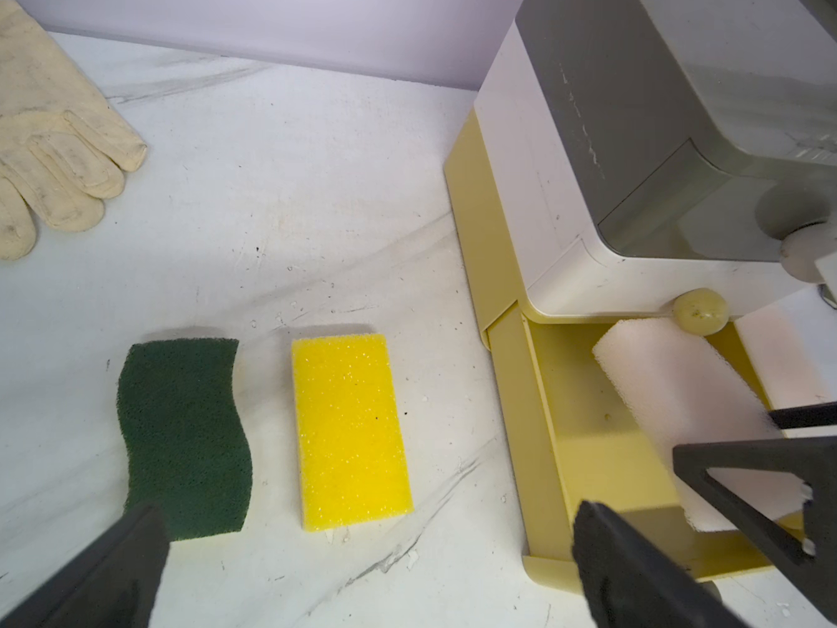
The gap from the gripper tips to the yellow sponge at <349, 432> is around 0.187m.
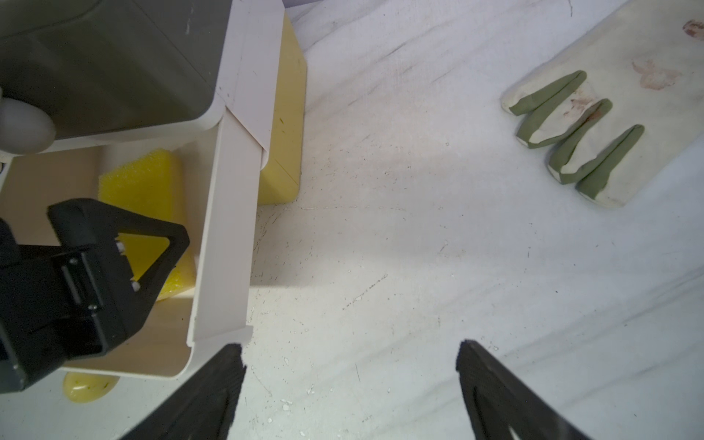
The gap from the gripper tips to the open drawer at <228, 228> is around 0.118m.
